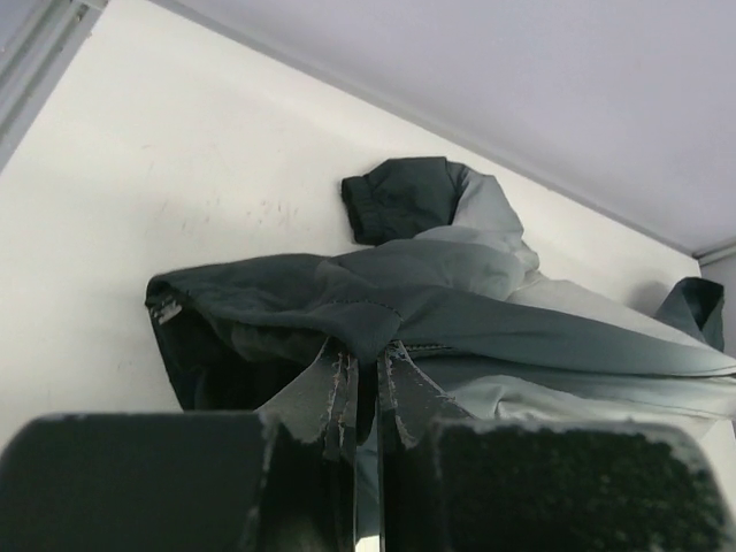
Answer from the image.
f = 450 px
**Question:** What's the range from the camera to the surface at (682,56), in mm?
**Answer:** ~567 mm.

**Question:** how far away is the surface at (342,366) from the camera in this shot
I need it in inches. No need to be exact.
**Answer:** ~4 in.

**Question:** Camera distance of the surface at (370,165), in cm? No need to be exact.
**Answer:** ~63 cm.

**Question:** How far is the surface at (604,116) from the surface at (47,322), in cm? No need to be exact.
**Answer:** ~75 cm.

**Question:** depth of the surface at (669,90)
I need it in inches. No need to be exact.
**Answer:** ~24 in.

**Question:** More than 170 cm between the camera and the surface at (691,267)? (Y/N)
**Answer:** N.

